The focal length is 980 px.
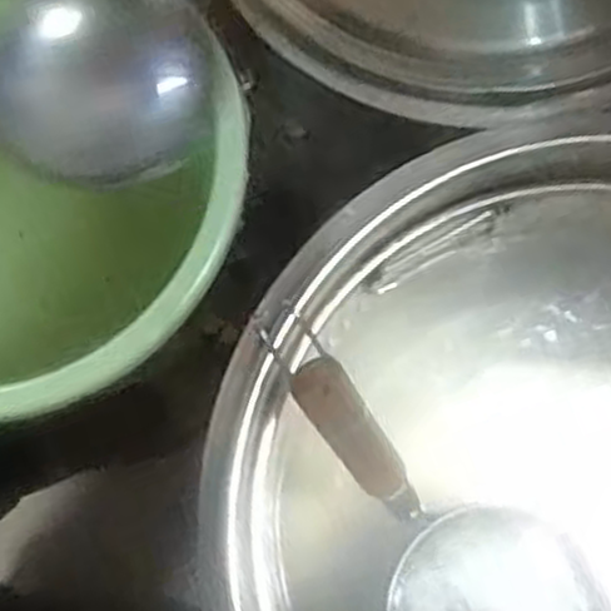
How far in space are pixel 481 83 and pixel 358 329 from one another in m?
0.23

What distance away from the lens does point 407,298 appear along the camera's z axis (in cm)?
75.1

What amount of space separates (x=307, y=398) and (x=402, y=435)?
0.825 ft

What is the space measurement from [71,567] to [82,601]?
0.152ft

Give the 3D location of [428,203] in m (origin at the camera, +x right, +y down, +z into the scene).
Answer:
(0.074, -0.062, 0.590)

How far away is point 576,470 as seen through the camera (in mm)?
708

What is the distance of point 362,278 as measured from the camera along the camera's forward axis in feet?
1.92

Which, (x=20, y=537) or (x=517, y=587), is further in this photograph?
(x=20, y=537)

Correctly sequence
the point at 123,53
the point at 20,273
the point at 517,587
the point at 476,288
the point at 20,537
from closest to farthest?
the point at 123,53 → the point at 517,587 → the point at 476,288 → the point at 20,273 → the point at 20,537

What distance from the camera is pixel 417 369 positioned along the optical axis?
2.402 feet

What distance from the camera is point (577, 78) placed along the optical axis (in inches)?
23.93

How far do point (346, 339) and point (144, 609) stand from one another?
0.57 m

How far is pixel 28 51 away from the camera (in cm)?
46.7

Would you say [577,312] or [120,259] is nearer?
[577,312]

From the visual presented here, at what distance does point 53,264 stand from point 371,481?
45.6 cm

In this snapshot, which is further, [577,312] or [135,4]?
[577,312]

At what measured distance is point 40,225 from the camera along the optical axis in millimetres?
910

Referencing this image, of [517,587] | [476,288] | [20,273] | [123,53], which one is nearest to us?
[123,53]

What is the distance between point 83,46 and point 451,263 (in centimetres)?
36.6

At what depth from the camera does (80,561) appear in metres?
1.21

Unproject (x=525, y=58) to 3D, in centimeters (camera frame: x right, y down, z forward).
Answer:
(13.8, -15.5, 60.8)

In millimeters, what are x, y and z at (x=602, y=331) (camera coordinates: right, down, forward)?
(204, 16, 689)

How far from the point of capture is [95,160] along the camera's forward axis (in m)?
0.49
